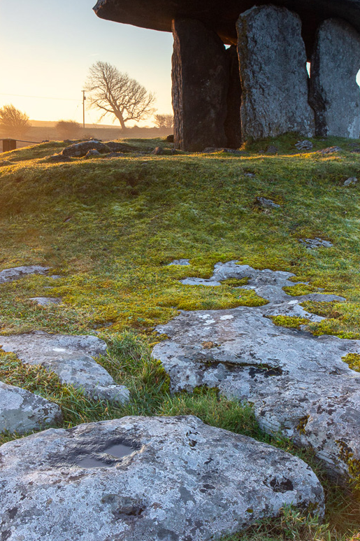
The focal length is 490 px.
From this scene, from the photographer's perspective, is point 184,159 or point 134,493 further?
point 184,159

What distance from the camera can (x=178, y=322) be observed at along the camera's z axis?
503 centimetres

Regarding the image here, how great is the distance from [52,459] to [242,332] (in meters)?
2.34

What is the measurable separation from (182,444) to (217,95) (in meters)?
17.2

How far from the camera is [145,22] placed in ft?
62.7

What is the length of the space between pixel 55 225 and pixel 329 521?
23.6 ft

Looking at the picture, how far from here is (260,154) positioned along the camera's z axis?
48.4 feet

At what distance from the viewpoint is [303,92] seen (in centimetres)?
1708

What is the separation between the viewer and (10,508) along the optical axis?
94.6 inches

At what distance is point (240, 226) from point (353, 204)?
101 inches

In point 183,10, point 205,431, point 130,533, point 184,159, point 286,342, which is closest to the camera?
point 130,533

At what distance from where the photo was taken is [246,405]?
3.62 metres

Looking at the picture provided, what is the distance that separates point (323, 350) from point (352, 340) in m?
0.40

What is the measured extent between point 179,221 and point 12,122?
56.4 metres

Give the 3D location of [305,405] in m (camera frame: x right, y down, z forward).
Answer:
(0.89, 0.96, 3.43)

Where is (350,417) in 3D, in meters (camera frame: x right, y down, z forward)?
(1.12, 0.96, 3.17)

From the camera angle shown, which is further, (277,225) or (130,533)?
(277,225)

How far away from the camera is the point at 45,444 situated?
9.69ft

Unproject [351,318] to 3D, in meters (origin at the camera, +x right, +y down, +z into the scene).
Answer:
(1.74, 0.50, 4.99)

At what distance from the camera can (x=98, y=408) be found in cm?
365

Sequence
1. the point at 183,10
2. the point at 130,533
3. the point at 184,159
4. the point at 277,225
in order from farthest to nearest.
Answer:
1. the point at 183,10
2. the point at 184,159
3. the point at 277,225
4. the point at 130,533

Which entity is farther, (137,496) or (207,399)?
(207,399)

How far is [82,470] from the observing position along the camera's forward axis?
2.68 m
